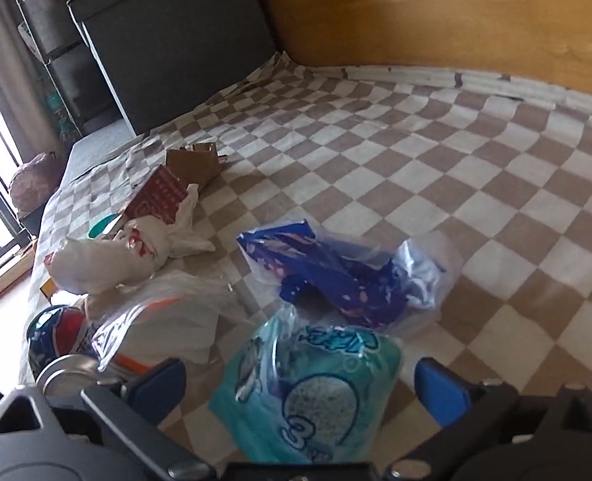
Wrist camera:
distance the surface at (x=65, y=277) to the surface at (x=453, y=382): 26 centimetres
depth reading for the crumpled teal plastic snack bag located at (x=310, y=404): 12 centimetres
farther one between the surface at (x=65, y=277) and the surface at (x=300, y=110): The surface at (x=300, y=110)
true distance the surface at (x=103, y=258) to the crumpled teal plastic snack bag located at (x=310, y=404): 20 centimetres
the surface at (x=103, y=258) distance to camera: 26 centimetres
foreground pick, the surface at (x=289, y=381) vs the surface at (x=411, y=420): The surface at (x=289, y=381)
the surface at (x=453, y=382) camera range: 10 centimetres
